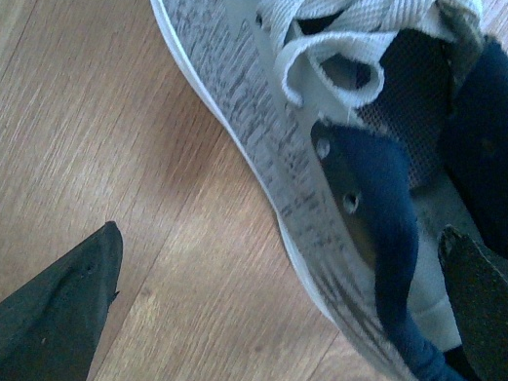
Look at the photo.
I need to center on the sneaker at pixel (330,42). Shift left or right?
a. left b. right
b. right
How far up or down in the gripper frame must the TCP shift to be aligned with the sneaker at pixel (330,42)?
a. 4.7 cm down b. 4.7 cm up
b. 4.7 cm up
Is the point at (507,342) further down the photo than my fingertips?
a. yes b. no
a. yes
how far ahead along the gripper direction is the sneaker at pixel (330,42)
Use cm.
1.2 cm
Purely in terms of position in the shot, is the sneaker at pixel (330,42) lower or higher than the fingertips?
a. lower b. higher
b. higher
